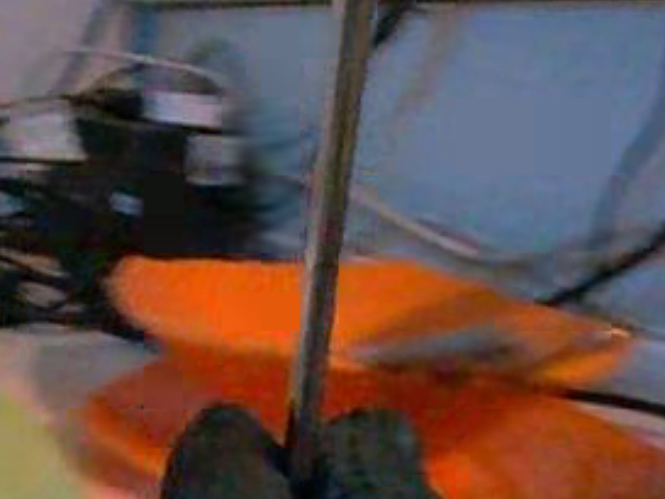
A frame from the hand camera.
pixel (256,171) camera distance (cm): 73.5
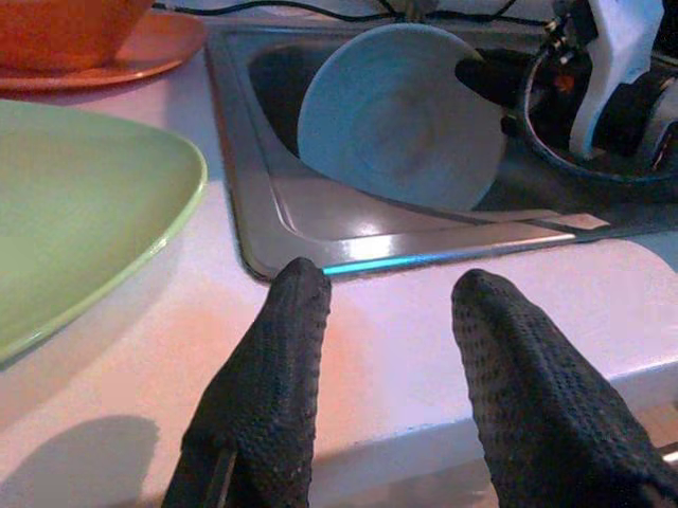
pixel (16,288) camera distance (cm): 15.1
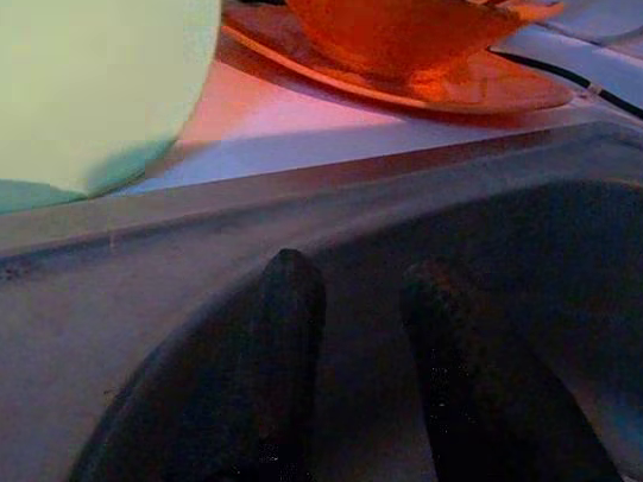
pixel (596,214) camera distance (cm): 26.0
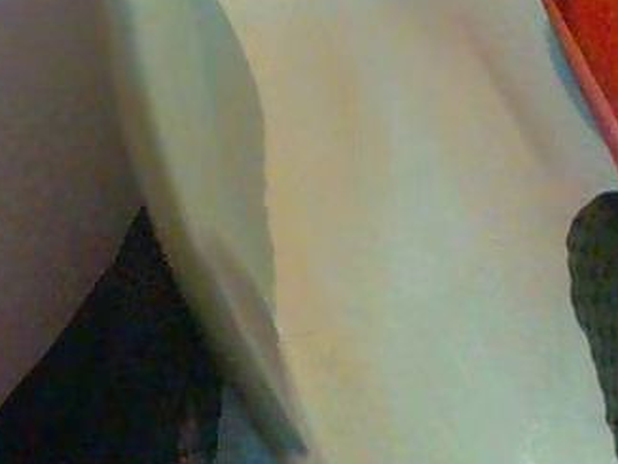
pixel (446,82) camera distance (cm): 19.4
